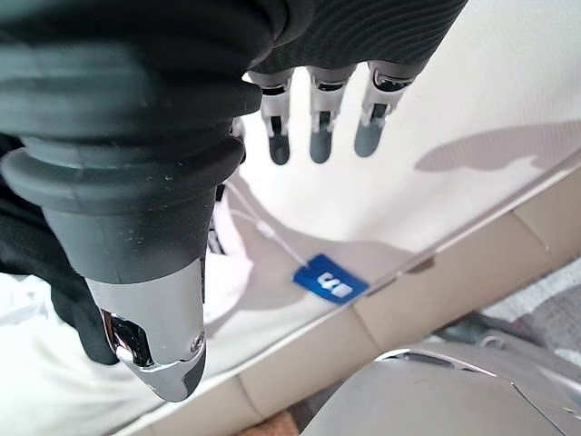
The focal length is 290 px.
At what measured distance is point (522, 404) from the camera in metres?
0.17

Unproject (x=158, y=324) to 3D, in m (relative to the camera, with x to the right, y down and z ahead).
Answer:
(-0.031, 0.024, 0.076)

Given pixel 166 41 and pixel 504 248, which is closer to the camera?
pixel 166 41

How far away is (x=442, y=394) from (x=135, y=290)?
20.4 centimetres

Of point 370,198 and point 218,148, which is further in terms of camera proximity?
point 370,198

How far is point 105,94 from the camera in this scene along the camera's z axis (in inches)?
1.54

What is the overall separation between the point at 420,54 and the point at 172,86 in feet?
0.33

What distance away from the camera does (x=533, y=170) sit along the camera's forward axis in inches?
11.02

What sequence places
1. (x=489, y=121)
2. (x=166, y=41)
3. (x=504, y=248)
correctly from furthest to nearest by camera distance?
1. (x=504, y=248)
2. (x=489, y=121)
3. (x=166, y=41)

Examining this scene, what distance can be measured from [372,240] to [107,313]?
0.882ft

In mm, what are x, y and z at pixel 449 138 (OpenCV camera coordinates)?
(154, -84, 258)

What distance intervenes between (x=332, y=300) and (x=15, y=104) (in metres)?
0.36

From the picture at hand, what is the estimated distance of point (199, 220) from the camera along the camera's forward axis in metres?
0.06

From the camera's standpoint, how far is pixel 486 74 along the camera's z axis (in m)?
0.24

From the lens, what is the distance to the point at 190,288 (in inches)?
2.92

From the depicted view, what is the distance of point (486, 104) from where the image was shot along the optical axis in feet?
0.82

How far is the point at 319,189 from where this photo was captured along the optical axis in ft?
0.92

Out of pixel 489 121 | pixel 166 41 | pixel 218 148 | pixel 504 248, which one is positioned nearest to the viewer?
pixel 166 41

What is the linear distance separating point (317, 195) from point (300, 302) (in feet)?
0.45

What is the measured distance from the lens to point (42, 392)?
38.2 cm

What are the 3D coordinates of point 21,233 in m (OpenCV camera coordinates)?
(-0.191, 0.001, 0.213)

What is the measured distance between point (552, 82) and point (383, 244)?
0.20 meters

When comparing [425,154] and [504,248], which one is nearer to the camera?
[425,154]
